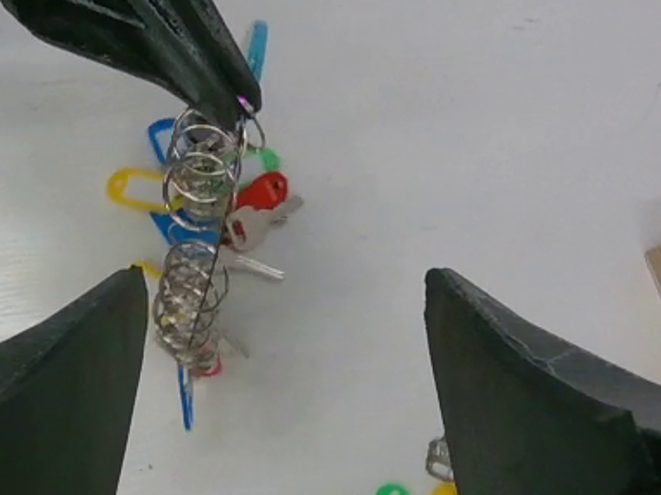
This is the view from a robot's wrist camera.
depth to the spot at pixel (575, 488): 0.077 m.
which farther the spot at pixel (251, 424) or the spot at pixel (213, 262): The spot at pixel (251, 424).
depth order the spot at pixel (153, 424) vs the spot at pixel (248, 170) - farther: The spot at pixel (248, 170).
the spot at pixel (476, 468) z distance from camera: 0.116 m.
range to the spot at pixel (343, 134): 0.431 m.
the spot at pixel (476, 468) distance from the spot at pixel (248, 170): 0.310 m.
